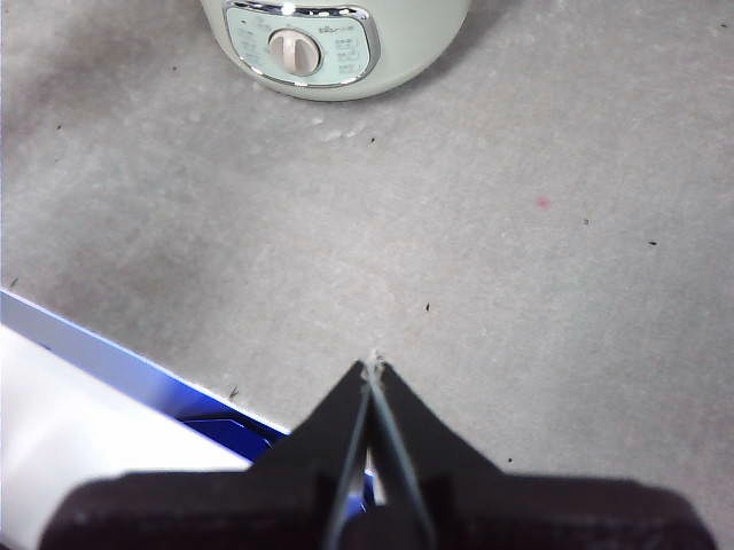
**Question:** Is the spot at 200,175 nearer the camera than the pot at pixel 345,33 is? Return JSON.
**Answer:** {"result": false}

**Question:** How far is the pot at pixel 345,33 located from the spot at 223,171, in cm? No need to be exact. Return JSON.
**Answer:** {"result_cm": 16}

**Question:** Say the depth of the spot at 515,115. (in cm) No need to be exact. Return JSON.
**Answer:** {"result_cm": 46}

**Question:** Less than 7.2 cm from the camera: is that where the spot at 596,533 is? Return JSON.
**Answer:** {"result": true}

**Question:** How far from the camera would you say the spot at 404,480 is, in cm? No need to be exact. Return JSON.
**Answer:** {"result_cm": 8}

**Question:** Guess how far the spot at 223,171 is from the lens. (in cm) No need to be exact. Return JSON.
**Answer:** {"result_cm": 46}

